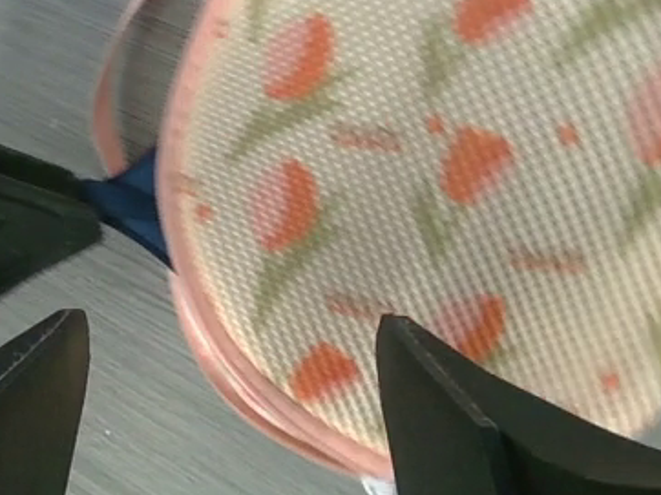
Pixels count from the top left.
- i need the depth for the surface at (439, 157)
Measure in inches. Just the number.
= 8.5
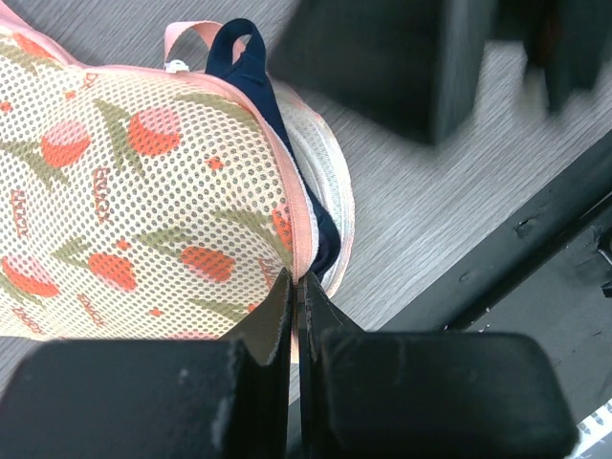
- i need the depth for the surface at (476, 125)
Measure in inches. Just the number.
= 9.1
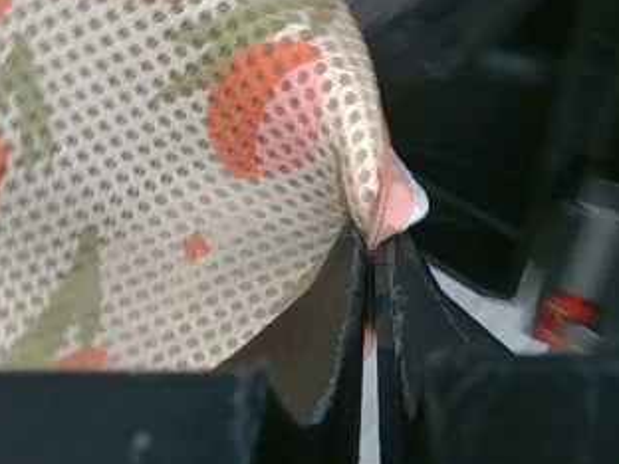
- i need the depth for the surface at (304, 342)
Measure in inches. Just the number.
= 3.6
